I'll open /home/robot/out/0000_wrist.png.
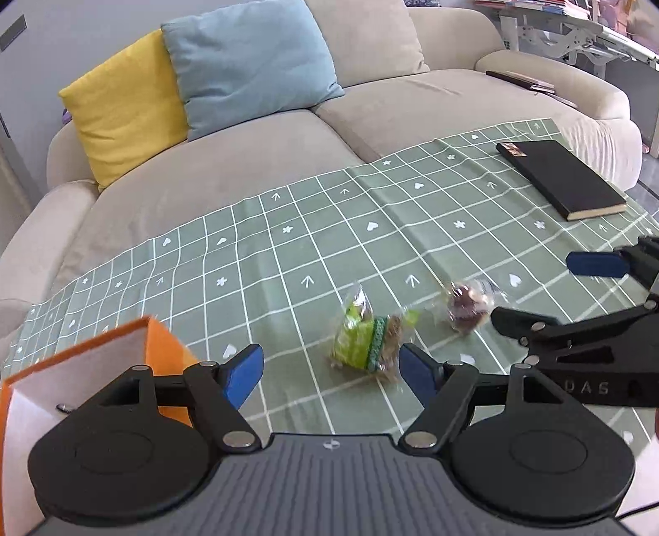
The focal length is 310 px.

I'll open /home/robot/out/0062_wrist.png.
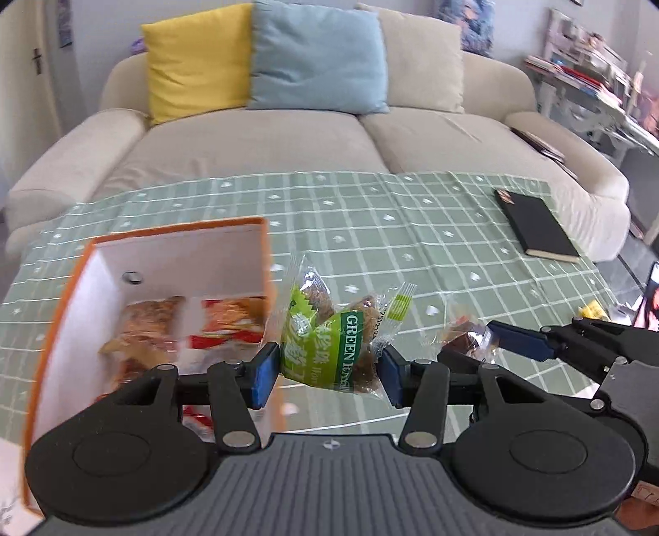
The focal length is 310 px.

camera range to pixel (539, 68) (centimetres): 105
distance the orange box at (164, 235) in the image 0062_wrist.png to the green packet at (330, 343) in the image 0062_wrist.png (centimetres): 25
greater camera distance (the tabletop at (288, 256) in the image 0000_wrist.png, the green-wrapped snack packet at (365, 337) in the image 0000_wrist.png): tabletop
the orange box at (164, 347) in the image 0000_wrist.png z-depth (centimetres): 16
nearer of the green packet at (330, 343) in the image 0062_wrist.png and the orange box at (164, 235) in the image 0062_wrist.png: green packet
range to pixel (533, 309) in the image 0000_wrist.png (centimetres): 24
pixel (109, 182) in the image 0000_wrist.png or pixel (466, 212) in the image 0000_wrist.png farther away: pixel (109, 182) in the image 0000_wrist.png
